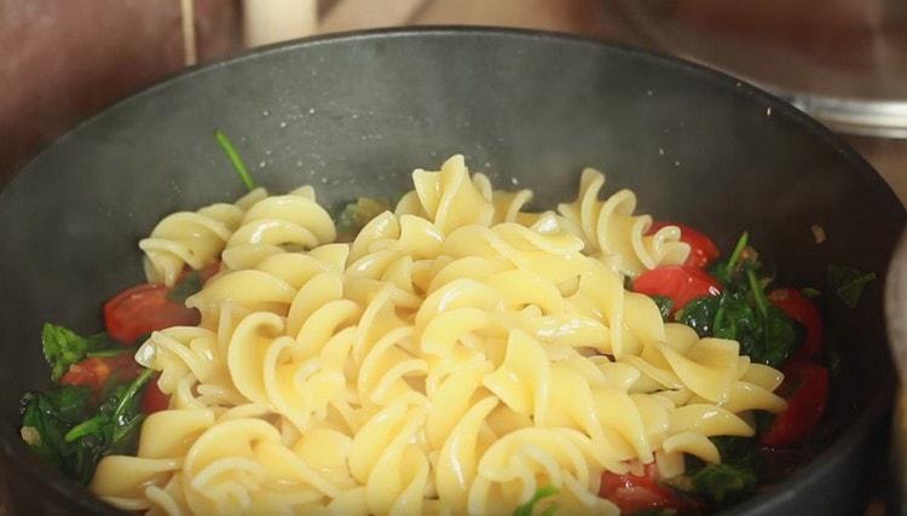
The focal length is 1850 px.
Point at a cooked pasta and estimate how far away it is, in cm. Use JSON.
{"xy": [192, 238], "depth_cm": 56.8}
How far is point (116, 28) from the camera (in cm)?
59.3
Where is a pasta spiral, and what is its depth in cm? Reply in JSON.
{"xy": [620, 227], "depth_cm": 57.0}
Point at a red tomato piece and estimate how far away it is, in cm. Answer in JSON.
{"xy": [144, 313], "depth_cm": 54.9}
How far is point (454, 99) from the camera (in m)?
0.585
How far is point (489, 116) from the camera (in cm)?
58.8
